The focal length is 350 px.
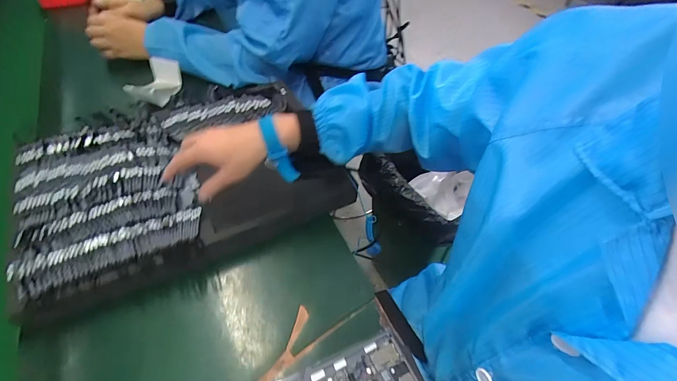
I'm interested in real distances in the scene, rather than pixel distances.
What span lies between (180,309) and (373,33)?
0.760m

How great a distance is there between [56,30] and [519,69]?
3.088 ft

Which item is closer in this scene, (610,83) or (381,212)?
(610,83)

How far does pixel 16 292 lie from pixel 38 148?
0.736 feet

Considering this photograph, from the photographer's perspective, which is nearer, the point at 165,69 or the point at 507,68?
the point at 507,68

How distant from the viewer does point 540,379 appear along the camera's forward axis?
0.861 feet

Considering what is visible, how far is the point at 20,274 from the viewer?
1.250 feet

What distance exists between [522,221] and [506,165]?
5.0 cm

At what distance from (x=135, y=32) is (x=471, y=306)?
2.460ft

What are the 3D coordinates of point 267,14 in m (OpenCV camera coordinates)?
(-0.129, -0.319, 0.644)

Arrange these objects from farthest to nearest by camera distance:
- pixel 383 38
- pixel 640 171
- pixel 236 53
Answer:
pixel 383 38 → pixel 236 53 → pixel 640 171

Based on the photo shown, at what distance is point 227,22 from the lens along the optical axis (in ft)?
3.349

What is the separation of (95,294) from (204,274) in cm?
11.9

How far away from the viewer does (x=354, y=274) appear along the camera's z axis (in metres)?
0.464

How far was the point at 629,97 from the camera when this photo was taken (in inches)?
8.68

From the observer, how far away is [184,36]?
694 mm

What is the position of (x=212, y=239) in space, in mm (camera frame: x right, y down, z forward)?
(-160, 63, 442)

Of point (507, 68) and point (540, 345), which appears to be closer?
point (540, 345)

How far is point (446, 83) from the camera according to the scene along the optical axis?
390mm

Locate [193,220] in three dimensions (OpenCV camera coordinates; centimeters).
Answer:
(-18.5, 3.9, 44.7)

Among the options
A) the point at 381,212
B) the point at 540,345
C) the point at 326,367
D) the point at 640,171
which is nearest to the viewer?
the point at 640,171

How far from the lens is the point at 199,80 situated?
2.332 feet

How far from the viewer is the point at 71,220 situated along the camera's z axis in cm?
42.9
